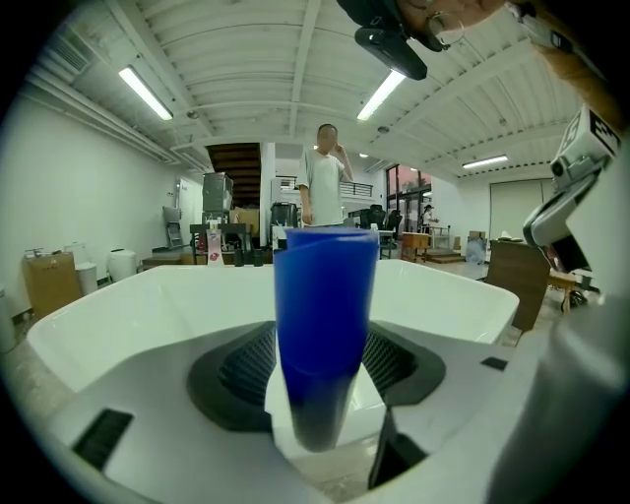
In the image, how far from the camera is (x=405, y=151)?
9.729 ft

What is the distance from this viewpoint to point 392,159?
123.84 inches

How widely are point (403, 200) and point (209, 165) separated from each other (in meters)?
8.22

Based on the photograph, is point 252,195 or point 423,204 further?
point 423,204

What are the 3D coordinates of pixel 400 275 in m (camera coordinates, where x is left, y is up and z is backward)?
(-0.498, -0.148, -0.819)

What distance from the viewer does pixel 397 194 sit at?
6.95 m

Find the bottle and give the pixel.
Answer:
(323, 315)

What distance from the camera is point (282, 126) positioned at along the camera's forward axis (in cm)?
240.0

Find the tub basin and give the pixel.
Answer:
(149, 305)

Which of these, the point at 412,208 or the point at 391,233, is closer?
the point at 391,233

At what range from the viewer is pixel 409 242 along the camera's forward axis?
343.0cm

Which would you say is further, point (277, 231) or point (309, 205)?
point (277, 231)

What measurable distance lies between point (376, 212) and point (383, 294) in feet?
11.29

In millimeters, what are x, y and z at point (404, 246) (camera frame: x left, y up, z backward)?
(-2292, 105, -3597)

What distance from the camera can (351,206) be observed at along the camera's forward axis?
309.57 inches

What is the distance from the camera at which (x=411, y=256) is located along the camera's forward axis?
341.8cm

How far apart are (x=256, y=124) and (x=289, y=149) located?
14.679ft

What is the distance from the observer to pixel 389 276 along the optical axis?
32.24 inches

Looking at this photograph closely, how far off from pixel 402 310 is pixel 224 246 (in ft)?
9.15
